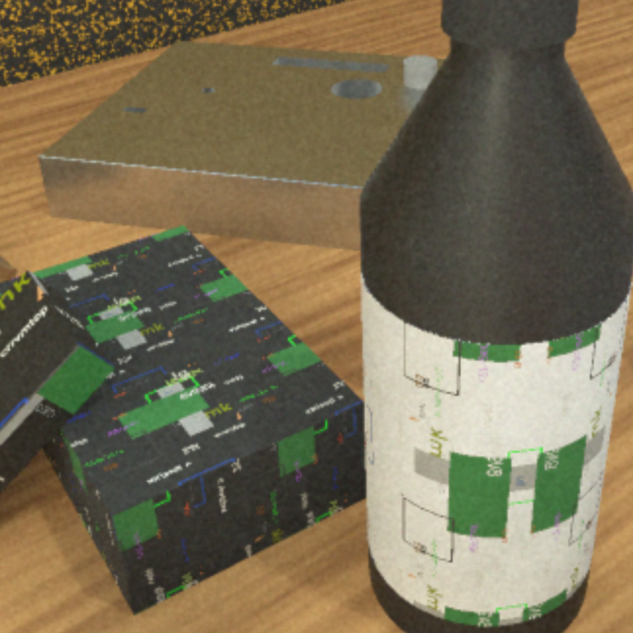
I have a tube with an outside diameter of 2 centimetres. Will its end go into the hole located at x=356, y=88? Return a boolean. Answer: true
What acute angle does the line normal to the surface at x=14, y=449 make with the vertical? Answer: 90 degrees
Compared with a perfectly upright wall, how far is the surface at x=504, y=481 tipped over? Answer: 0 degrees
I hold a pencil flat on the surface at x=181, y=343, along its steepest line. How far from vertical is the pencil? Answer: 90 degrees
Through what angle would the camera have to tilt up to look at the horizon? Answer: 35 degrees
